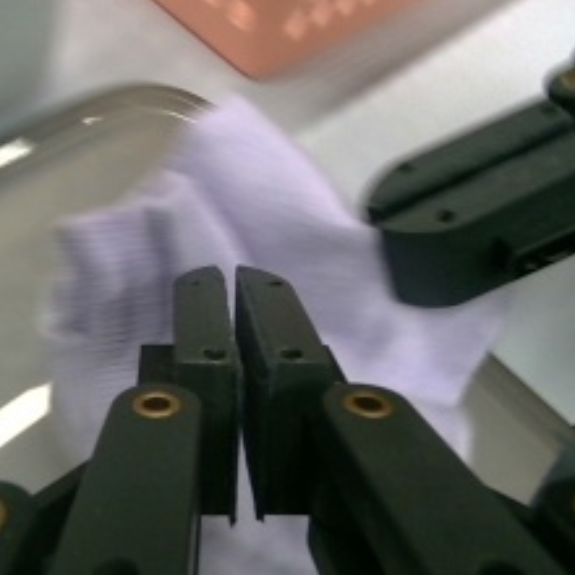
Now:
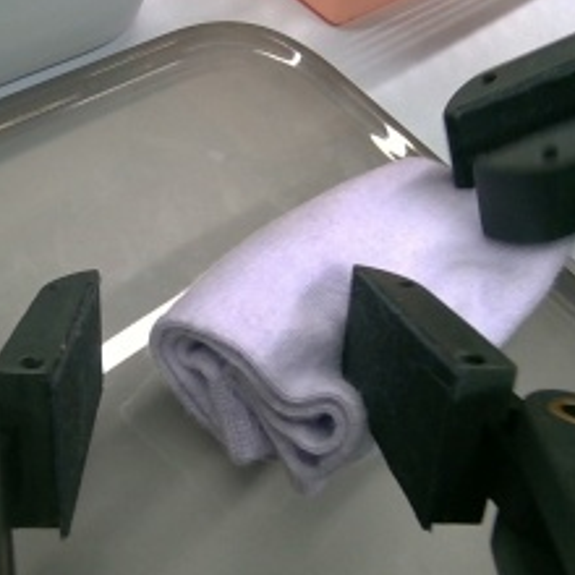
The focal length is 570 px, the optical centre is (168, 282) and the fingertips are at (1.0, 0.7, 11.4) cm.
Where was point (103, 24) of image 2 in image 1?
[10, 86]
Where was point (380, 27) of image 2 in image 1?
[296, 79]
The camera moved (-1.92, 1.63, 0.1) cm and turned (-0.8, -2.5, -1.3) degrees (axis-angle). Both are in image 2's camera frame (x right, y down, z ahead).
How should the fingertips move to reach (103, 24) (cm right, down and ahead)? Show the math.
In image 1: (10, 86)
Lens distortion: small
With the camera's turn undone = (10, 86) rotated by (0.8, 2.5, 1.3) degrees = (40, 76)
Shift in x = 40 - 103 = -63 px
Pixels from centre = 40 - 168 = -128 px
Depth = (focal length · move right - pixels from centre · move ahead) / shift = (570 · (-1.92) - (-128) · 0.1) / (-63) = (-1094.4 - (-12.8)) / (-63) = -1081.6 / (-63) = 17.2 cm
Right of the camera = (x - centre x) · depth / focal length = (103 - 168) · 17.2 / 570 = -2.0 cm
Down from the camera = (y - centre y) · depth / focal length = (24 - 282) · 17.2 / 570 = -7.8 cm
From the fingertips = (right, down, depth) - fingertips = (-2.0, -7.8, 17.2) - (1.0, 0.7, 11.4) = (-3.0, -8.5, 5.8) cm
Between the fingers? no
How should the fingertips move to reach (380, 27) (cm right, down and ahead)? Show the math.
In image 1: (296, 79)
Lens distortion: small
With the camera's turn undone = (296, 79) rotated by (0.8, 2.5, 1.3) degrees = (328, 71)
Shift in x = 328 - 380 = -52 px
Pixels from centre = 328 - 168 = 160 px
Depth = (focal length · move right - pixels from centre · move ahead) / shift = (570 · (-1.92) - 160 · 0.1) / (-52) = (-1094.4 - 16) / (-52) = -1110.4 / (-52) = 21.4 cm
Right of the camera = (x - centre x) · depth / focal length = (380 - 168) · 21.4 / 570 = 8.0 cm
Down from the camera = (y - centre y) · depth / focal length = (27 - 282) · 21.4 / 570 = -9.6 cm
From the fingertips = (right, down, depth) - fingertips = (8.0, -9.6, 21.4) - (1.0, 0.7, 11.4) = (7.0, -10.3, 10.0) cm
Between the fingers? no
